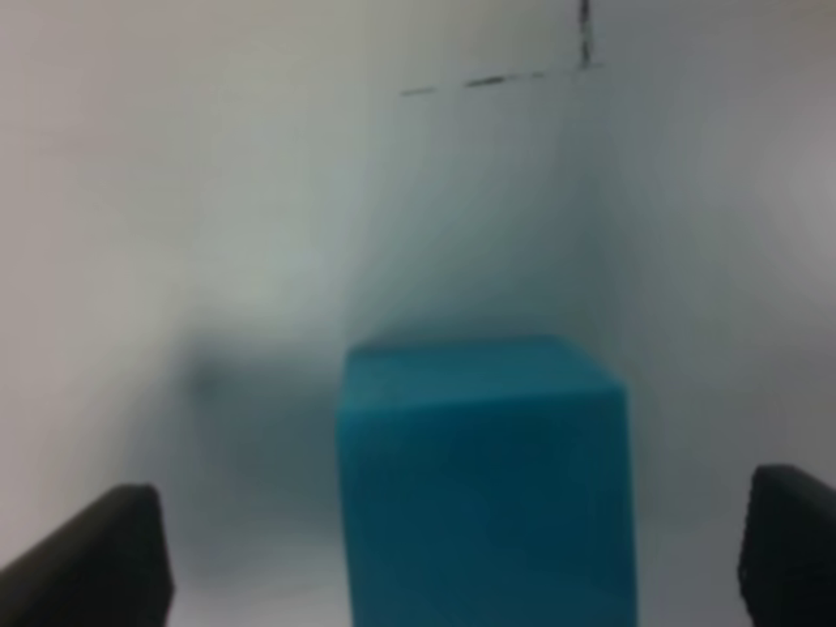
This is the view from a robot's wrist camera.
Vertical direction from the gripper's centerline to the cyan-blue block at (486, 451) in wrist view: up
